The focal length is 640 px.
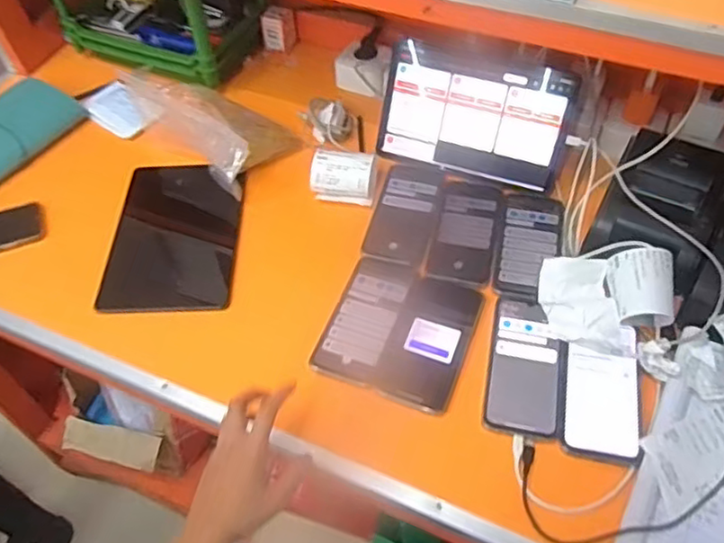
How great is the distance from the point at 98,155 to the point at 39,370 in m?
0.68

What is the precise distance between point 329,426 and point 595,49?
57.6 centimetres

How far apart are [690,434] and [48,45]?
114.4 centimetres

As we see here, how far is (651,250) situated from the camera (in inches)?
28.42

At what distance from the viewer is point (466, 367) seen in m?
0.72

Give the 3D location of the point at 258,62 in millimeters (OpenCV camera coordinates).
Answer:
(-179, -362, 1107)

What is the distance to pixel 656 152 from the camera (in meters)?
0.77

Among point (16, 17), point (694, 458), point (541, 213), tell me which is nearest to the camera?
point (694, 458)

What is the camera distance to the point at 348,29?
108.8 cm

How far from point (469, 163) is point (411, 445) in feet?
1.38

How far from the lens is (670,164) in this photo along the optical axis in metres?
0.78

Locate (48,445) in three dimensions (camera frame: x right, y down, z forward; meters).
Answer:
(-0.723, 0.401, 1.472)

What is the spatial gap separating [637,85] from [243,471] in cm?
73.8

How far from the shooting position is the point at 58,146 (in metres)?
0.98

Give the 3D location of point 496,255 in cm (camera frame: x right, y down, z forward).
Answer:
(17.2, -2.0, 81.4)

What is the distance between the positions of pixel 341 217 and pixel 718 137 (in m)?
0.54

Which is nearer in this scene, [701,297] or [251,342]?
[701,297]

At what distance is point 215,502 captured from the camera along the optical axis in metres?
0.55

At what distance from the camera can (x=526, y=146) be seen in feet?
2.83

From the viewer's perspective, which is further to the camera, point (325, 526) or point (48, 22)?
point (325, 526)

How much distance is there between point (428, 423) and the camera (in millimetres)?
690

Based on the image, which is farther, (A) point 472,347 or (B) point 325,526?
(B) point 325,526

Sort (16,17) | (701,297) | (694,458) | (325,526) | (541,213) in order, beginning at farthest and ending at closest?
(325,526)
(16,17)
(541,213)
(701,297)
(694,458)
